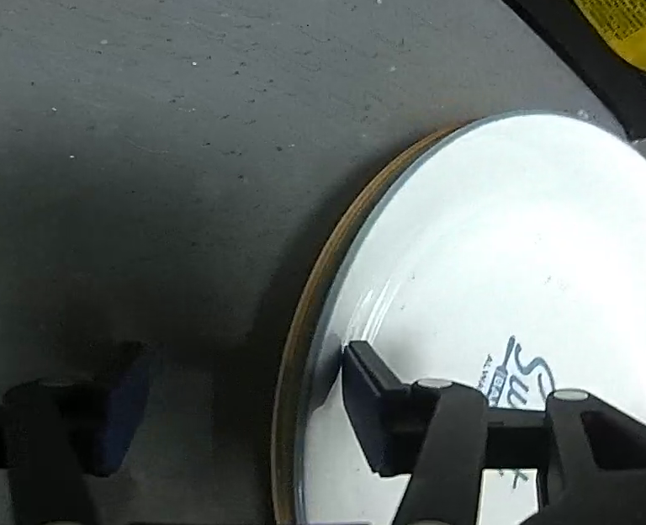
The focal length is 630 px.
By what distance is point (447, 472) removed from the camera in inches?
3.09

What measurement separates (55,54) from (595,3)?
0.213 meters

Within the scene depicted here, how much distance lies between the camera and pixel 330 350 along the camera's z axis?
0.152 meters

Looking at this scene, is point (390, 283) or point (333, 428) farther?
point (390, 283)

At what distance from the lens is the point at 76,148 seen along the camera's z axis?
172mm

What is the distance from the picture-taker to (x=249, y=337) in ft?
0.622

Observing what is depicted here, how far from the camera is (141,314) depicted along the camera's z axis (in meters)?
0.176

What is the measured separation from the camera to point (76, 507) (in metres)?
0.065

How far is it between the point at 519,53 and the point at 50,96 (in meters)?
0.195

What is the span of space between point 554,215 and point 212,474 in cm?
14.5

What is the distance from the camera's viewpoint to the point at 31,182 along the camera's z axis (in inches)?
6.51

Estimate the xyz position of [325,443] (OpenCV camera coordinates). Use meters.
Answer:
(0.001, 0.045, 0.153)

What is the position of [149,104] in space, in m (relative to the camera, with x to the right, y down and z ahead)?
(-0.053, -0.048, 0.183)

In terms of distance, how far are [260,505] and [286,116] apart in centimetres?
12.6

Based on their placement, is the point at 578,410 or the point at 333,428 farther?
the point at 333,428

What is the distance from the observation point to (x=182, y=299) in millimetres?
182

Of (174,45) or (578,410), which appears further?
(174,45)

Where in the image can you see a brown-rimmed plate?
[318,288]
